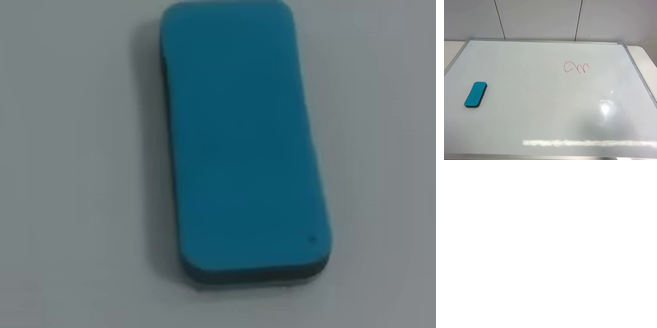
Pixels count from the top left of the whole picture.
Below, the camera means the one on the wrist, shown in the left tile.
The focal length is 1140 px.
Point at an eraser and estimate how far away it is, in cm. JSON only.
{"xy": [239, 136], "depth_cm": 38.6}
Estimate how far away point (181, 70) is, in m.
0.398
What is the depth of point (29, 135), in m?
0.412
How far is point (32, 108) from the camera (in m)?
0.416
